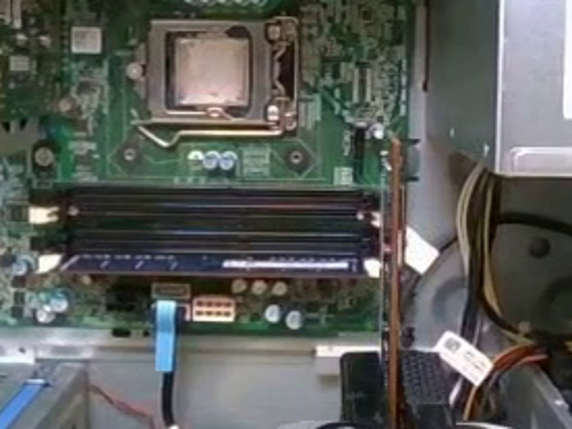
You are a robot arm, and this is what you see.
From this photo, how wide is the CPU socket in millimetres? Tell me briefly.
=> I'd say 48 mm.
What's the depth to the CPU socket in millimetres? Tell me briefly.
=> About 364 mm from the camera.
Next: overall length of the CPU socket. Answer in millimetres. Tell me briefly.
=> 68 mm, roughly.
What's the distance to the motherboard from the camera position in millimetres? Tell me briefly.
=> It's about 369 mm away.
